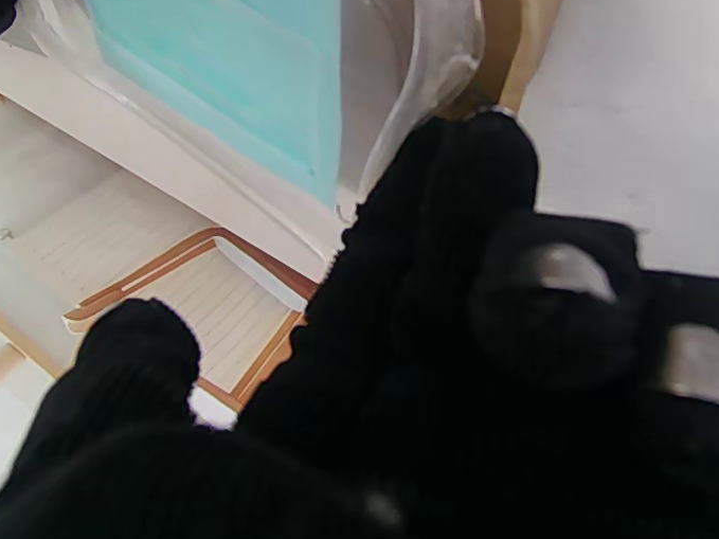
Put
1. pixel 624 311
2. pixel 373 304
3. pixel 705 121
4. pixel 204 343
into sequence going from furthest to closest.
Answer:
pixel 204 343
pixel 705 121
pixel 373 304
pixel 624 311

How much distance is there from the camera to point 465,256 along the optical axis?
0.10m

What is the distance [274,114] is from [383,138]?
0.127 ft

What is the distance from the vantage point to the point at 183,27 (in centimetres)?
16.8

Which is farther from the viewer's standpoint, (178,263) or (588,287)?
(178,263)

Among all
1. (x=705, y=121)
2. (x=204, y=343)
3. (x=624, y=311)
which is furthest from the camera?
(x=204, y=343)

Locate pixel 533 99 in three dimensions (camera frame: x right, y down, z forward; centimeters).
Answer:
(6.1, -5.9, 19.5)

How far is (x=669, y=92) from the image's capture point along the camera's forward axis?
165 mm

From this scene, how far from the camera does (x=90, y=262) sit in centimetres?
57.1

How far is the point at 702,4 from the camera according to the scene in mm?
142

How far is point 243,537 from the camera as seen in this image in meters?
0.06

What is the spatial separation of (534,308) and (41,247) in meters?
0.60

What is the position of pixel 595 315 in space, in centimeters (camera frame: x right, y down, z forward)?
(3.3, 0.6, 8.1)

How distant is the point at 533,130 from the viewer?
206 mm

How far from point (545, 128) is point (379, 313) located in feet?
0.41

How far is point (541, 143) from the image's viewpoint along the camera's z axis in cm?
20.8

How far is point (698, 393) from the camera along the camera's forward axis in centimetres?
7.5

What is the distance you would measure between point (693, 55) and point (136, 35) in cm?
16.6

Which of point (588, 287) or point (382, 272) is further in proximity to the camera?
point (382, 272)

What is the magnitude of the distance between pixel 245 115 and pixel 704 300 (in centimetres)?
14.2

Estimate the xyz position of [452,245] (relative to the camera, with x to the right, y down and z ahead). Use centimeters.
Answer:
(1.7, -0.5, 10.3)

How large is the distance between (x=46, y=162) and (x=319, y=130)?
58.3 cm

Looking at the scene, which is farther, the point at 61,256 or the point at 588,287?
the point at 61,256
